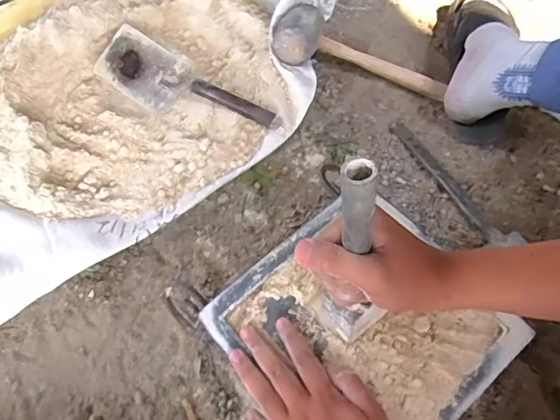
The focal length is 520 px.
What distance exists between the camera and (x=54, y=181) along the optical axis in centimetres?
72.5

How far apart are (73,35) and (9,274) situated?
38.9cm

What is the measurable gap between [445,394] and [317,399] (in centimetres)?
12.4

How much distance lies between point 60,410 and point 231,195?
35.3 centimetres

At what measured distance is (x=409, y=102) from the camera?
0.841 meters

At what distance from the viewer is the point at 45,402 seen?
626mm

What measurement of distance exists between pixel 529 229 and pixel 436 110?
0.234 meters

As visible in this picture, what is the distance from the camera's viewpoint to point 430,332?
519mm

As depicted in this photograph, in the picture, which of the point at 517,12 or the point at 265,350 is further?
the point at 517,12

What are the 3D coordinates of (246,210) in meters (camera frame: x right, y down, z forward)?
(-0.049, 0.001, 0.736)

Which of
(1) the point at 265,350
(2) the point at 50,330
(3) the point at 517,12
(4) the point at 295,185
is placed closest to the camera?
(1) the point at 265,350

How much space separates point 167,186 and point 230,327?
0.278 meters

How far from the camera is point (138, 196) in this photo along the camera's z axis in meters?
0.729

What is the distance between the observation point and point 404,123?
0.812 m

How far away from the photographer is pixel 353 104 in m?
0.837

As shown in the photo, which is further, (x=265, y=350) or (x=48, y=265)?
(x=48, y=265)

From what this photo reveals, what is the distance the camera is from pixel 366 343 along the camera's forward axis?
51.7 cm

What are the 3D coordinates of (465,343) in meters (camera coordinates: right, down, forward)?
(0.183, 0.131, 0.515)

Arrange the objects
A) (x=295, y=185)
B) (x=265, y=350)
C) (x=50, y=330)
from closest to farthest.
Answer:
(x=265, y=350)
(x=50, y=330)
(x=295, y=185)

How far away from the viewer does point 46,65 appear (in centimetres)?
77.5

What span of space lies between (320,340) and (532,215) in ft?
1.298

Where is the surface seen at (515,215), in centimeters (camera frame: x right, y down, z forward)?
(32.9, 0.7, 73.3)
